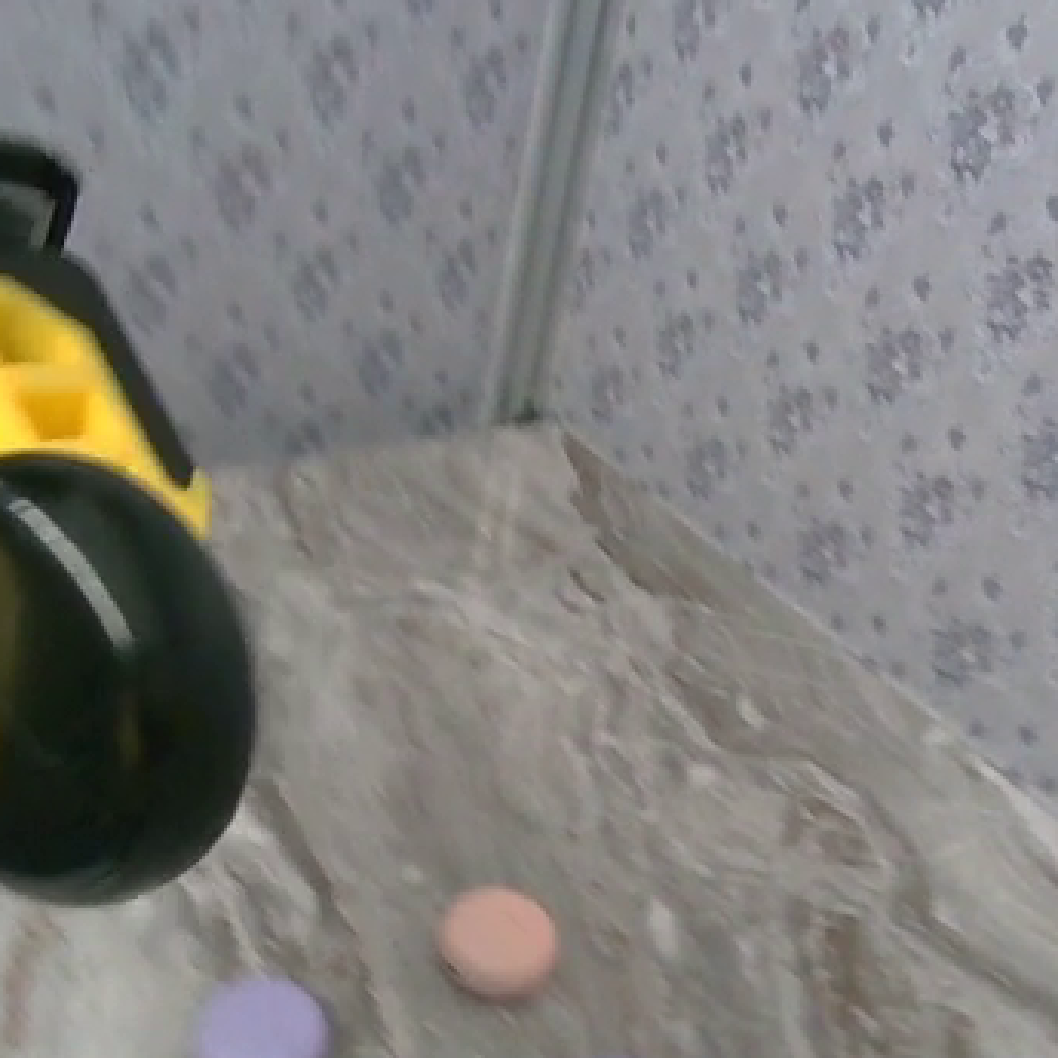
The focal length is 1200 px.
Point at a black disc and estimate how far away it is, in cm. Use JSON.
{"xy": [87, 617], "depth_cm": 11.7}
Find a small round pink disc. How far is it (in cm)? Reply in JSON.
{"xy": [498, 933], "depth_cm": 49.3}
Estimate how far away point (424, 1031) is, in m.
0.472
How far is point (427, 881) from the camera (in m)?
0.534
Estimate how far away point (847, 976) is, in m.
0.536
